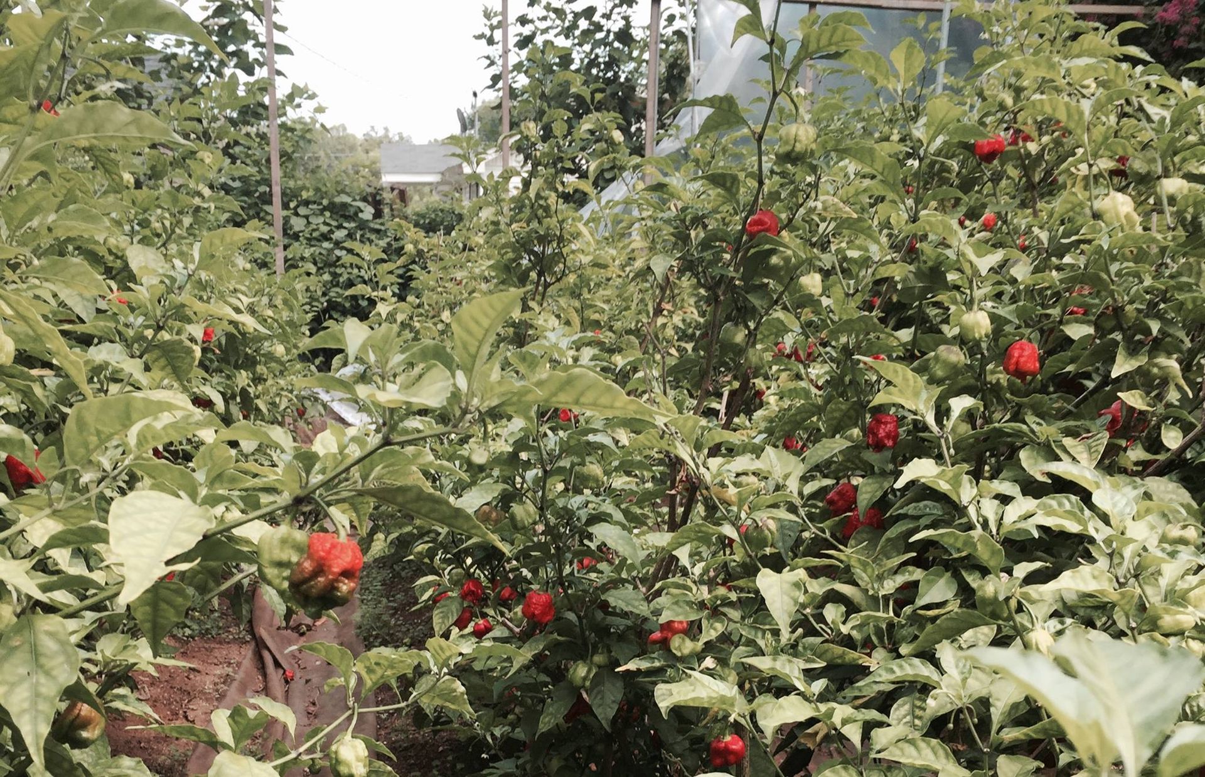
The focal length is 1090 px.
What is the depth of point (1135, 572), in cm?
78.5
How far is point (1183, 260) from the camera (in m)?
1.037
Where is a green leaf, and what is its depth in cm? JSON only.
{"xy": [103, 128], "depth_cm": 66.2}
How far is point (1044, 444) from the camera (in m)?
0.998
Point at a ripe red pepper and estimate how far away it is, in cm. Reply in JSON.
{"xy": [328, 570], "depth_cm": 69.9}
